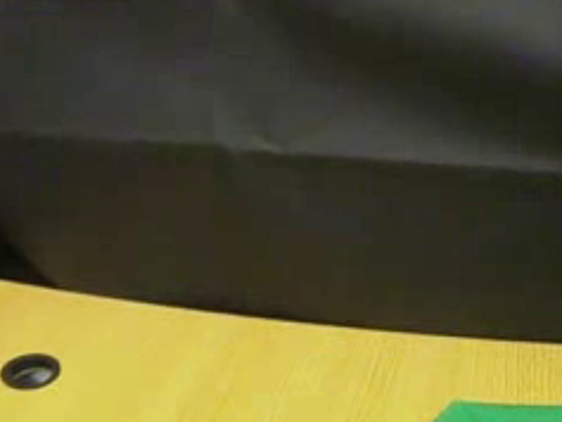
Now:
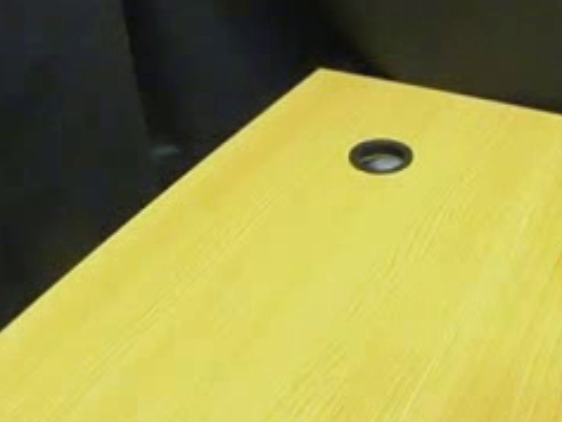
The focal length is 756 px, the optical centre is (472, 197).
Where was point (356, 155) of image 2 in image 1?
[9, 371]
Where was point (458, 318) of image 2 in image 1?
out of view
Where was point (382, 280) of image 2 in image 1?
out of view
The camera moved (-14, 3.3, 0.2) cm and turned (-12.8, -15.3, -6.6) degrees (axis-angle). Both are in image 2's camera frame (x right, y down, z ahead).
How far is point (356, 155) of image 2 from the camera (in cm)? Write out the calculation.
In image 1: (9, 371)
Lens distortion: too large to triangulate
Estimated depth ≈ 61.4 cm
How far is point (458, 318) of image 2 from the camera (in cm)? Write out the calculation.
In image 1: out of view, so can't triangulate
Estimated depth ≈ 45.5 cm
